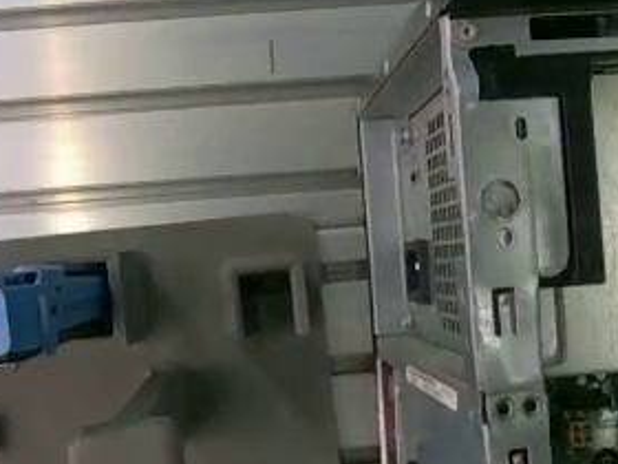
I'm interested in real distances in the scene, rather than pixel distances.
Input: How far off is pixel (x=78, y=89) from pixel (x=559, y=449)? Roughly is fine.
Output: 25 cm
Input: Depth estimate for pixel (x=193, y=120), please. Roughly is fine.
Output: Somewhere near 38 cm.
Input: How far does the camera sit from pixel (x=270, y=222)? Roughly is fine.
Output: 37 cm.
Input: Of pixel (x=78, y=89) and pixel (x=45, y=299), which is a longer way from the camera?
Output: Looks like pixel (x=78, y=89).
